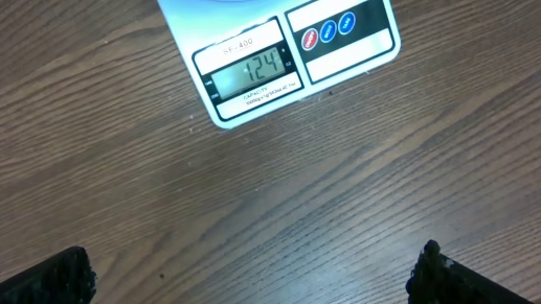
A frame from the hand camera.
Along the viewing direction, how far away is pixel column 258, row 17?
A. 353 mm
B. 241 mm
B.
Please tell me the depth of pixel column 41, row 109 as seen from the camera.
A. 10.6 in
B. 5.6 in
A.
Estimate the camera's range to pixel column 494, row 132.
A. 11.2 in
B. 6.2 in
A.
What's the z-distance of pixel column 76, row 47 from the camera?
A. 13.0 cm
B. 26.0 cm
B.
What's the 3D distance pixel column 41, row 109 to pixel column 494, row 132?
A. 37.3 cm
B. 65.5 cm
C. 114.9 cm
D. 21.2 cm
A.
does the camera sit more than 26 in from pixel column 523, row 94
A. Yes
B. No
B.
